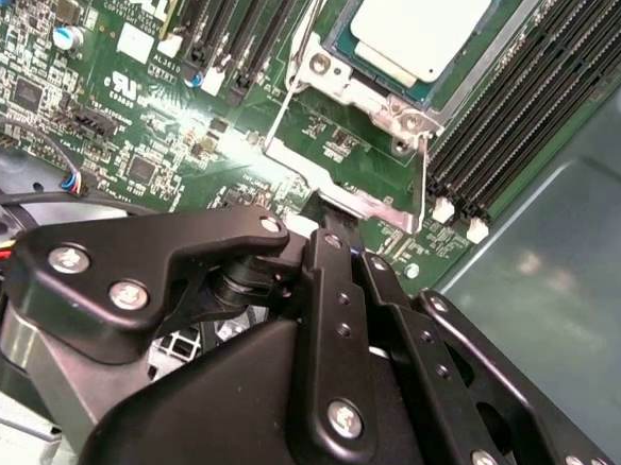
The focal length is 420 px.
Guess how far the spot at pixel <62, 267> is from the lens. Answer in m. around 0.067 m
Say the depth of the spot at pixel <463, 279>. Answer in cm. around 21.8 cm
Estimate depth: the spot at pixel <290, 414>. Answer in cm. around 6.7 cm
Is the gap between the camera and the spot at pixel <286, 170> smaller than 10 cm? nope
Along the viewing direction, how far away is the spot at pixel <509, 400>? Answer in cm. around 10.2 cm
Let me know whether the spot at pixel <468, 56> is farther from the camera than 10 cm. yep
